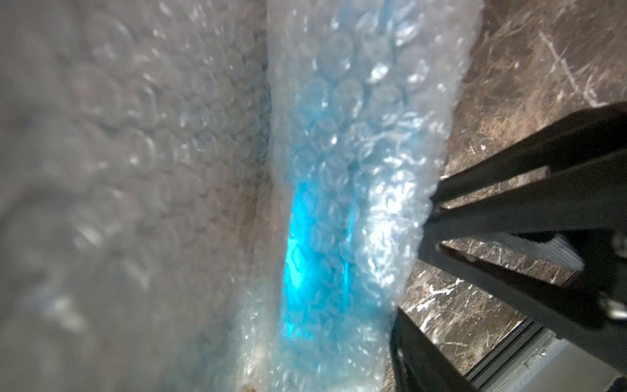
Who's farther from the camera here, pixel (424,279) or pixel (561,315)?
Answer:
pixel (424,279)
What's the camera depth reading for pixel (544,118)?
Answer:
18.5 cm
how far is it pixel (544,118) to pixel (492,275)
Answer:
18.1 cm
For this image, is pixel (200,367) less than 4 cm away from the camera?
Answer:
no
